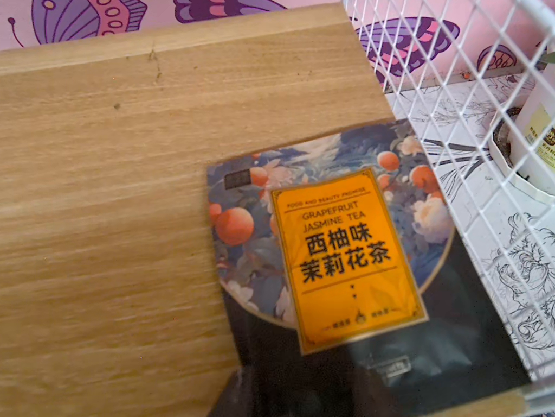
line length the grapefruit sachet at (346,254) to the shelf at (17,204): 120mm
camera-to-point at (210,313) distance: 113mm
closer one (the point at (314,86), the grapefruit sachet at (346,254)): the grapefruit sachet at (346,254)
